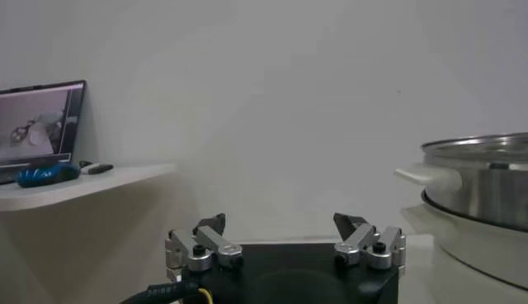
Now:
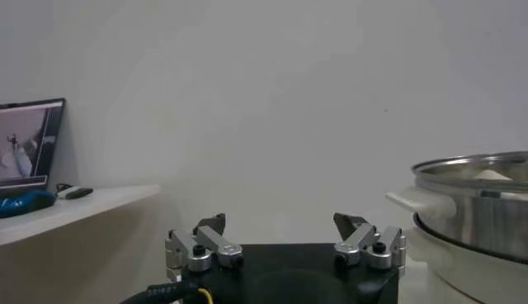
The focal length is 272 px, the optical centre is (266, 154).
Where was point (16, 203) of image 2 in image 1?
[46, 174]
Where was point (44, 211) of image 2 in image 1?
[69, 183]
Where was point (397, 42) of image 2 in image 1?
[413, 22]
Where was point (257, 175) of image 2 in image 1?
[269, 156]
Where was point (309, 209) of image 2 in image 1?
[320, 190]
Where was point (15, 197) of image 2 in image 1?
[45, 168]
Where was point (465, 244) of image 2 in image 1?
[471, 216]
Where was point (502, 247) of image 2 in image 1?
[505, 217]
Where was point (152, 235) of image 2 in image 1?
[168, 212]
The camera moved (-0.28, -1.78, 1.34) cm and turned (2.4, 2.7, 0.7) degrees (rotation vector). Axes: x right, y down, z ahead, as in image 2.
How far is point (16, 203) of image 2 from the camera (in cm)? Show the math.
Match in image 1: (46, 174)
Lens distortion: small
With the camera's turn undone = (46, 174) rotated by (-2.4, -2.7, -0.7) degrees = (23, 189)
Shift in y = 189 − 203 = -14 px
Pixels from centre = 189 − 154 = 35 px
Depth = (focal length × move down − pixels from centre × move ahead) ÷ shift = (272 × (-1.78) − 35 × 1.34) ÷ (-14) = (-484.16 − 46.9) ÷ (-14) = -531.06 ÷ (-14) = 37.9 cm
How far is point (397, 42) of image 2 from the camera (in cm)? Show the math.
Match in image 1: (413, 22)
Lens distortion: small
With the camera's turn undone = (413, 22) rotated by (-2.4, -2.7, -0.7) degrees = (393, 37)
Shift in y = 37 − 42 = -5 px, too small to triangulate
Depth by eye ≈ 59.8 cm
